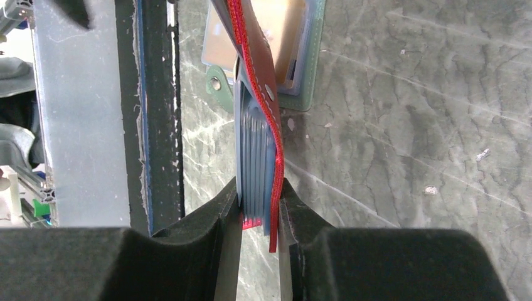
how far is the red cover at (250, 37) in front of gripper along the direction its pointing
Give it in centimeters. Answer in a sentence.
To be level with the red cover at (250, 37), the gripper must still advance 0.5 cm.

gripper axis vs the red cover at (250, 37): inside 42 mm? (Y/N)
N

